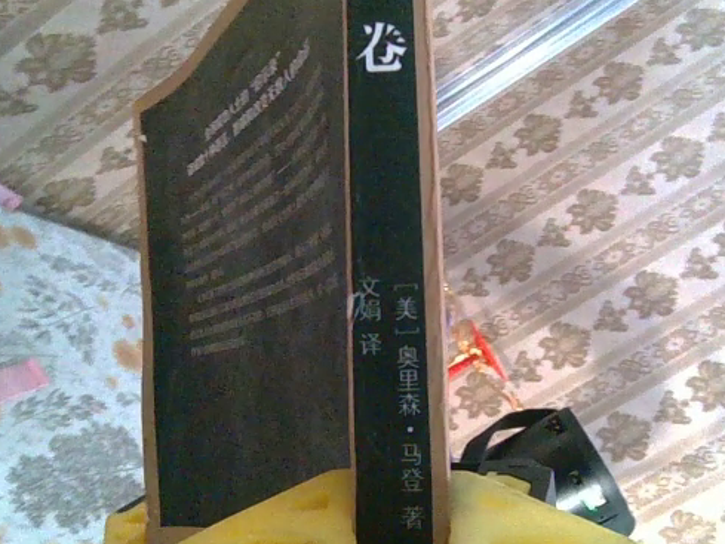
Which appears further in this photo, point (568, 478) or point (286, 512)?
point (568, 478)

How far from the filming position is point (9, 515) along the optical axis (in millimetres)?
420

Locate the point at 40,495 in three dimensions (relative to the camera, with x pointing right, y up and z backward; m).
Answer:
(-0.248, -0.173, -0.451)

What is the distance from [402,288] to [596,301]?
775 mm

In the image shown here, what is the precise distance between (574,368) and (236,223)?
0.705m

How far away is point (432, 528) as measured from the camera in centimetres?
7.0

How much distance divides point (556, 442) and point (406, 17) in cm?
24.7

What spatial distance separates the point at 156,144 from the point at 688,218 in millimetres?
764

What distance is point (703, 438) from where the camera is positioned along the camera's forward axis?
710 mm

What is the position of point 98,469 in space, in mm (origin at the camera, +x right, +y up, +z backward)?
(-235, -176, -519)

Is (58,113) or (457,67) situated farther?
(457,67)

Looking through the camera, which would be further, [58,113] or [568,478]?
[58,113]

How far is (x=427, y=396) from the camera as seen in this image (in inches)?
2.82

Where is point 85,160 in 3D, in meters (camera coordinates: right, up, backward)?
(-0.306, 0.122, -0.657)

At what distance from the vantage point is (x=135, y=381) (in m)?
0.639

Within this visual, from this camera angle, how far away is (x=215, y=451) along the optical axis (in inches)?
6.59

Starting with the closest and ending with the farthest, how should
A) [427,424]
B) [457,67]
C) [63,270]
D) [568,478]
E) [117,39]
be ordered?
[427,424], [568,478], [117,39], [63,270], [457,67]

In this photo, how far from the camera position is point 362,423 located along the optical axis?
0.073 meters

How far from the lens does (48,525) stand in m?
0.442

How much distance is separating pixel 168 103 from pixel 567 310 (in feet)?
2.281

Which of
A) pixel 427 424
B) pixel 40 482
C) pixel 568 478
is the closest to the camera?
pixel 427 424

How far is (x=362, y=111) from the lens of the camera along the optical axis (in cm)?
7.7

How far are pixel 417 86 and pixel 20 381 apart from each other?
0.528 m
